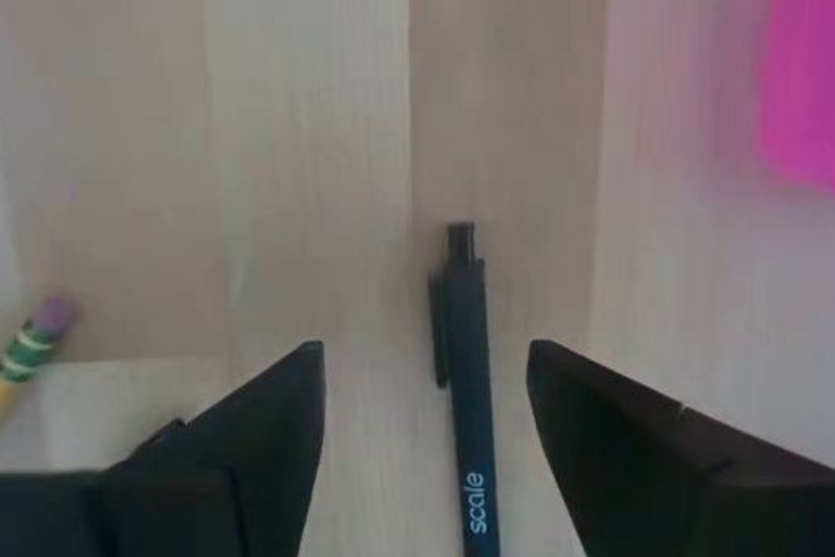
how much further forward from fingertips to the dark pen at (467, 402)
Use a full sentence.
Measured along the approach axis, the fingertips are short of the dark pen at (467, 402) by 2.2 centimetres.

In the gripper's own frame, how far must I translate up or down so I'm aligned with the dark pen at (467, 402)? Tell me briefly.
Go 2.1 centimetres down.

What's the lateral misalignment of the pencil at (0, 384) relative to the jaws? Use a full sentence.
The off-center distance of the pencil at (0, 384) from the gripper centerline is 9.8 centimetres left.

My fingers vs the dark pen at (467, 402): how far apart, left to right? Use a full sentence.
The sideways correction needed to align the end effector with the dark pen at (467, 402) is 1.4 centimetres right.

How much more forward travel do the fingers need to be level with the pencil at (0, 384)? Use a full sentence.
The axial distance from the jaws to the pencil at (0, 384) is 0.8 centimetres.

